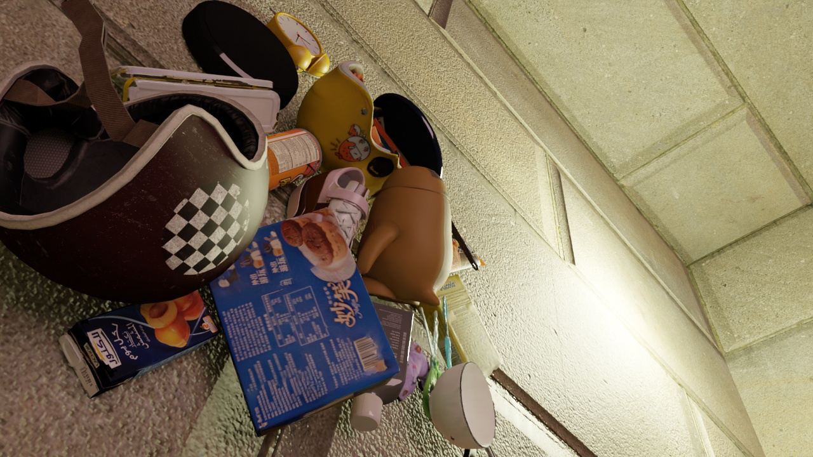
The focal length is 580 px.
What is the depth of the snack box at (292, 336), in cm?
63.4
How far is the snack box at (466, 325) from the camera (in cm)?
97.8
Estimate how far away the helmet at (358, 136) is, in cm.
95.0
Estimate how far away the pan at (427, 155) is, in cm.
104.4
